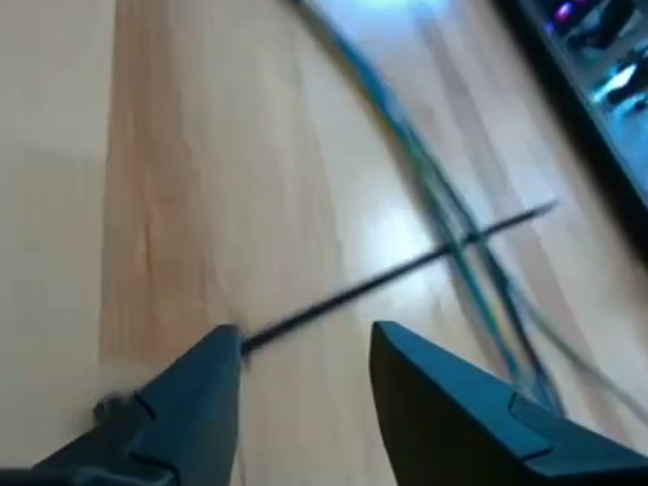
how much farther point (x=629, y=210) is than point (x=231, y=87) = 150 mm
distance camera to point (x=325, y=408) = 189 mm
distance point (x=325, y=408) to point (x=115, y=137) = 119 mm
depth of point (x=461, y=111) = 356 mm
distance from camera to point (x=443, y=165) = 310 mm
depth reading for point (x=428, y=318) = 240 mm
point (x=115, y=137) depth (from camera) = 196 mm
